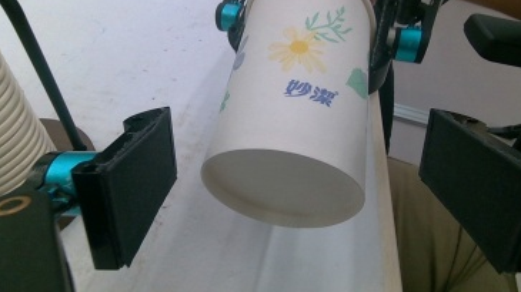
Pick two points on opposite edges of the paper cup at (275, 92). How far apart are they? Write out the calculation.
Real span ~ 5.3 cm
Edges: (227, 89), (366, 98)
Span in pixels = sqrt((366 - 227)**2 + (98 - 89)**2) = 139 px
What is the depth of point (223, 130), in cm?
10.6
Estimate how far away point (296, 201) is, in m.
0.112
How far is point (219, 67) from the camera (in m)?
0.326
